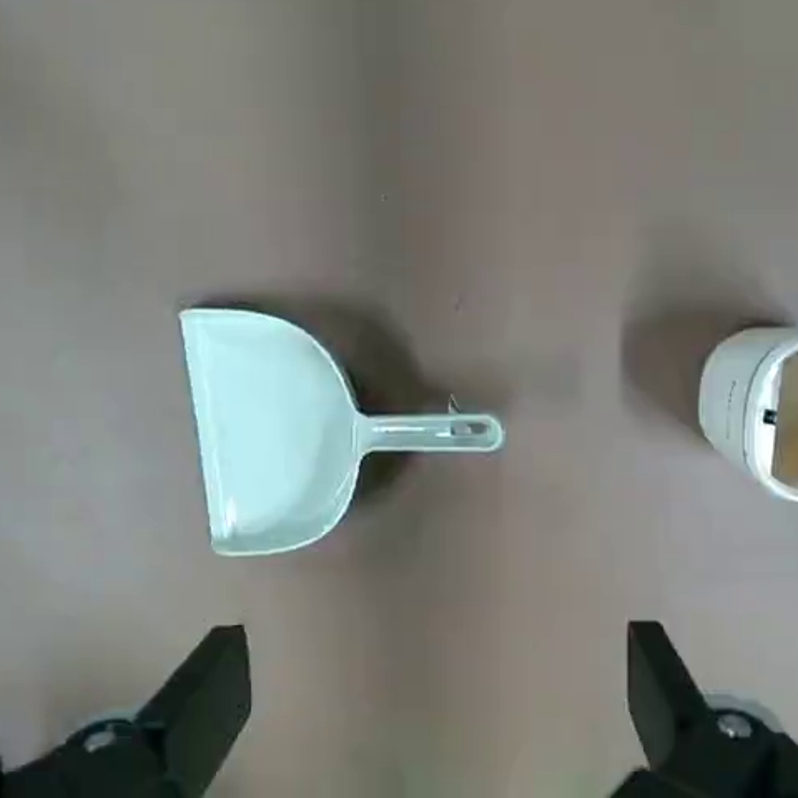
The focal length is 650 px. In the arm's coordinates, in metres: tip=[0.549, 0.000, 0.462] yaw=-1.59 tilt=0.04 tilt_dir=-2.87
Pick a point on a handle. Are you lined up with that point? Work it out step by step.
Handle: pixel (453, 431)
Spot straight below the gripper: (467, 387)
Gap right in the image ~ -0.011 m
Gap up in the image ~ -0.031 m
Image right, in the arm's axes = (cos(yaw), sin(yaw)) = (cos(-1.59), sin(-1.59)) = (-0.019, -1.000)
Image up, in the arm's axes = (-sin(yaw), cos(yaw)) = (1.000, -0.019)
Move = gap right * image right + gap up * image up = -0.011 * (-0.019, -1.000) + (-0.031) * (1.000, -0.019) = (-0.031, 0.012) m
Goal = tip + move = (0.549, 0.000) + (-0.031, 0.012) = (0.518, 0.012) m
Length of the move = sqrt((-0.031)**2 + 0.012**2) = 0.033 m
Lined up (within 0.02 m)? 0.033 >= 0.02, so no
